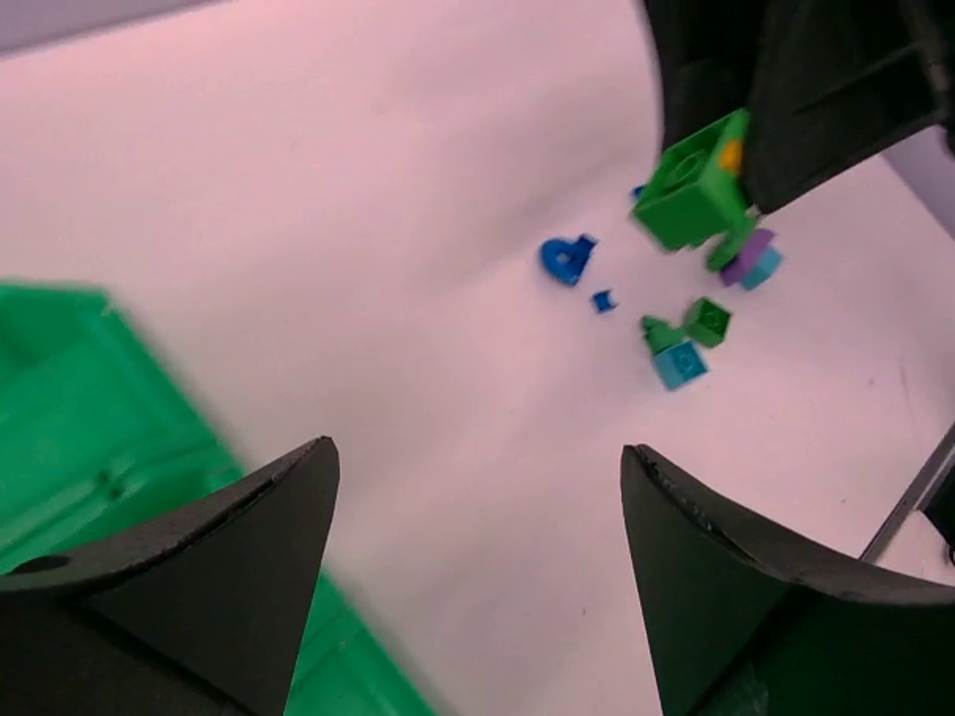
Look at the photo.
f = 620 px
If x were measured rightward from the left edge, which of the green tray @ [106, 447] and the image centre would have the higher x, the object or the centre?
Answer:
The centre
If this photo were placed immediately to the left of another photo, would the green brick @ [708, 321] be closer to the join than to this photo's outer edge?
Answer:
Yes
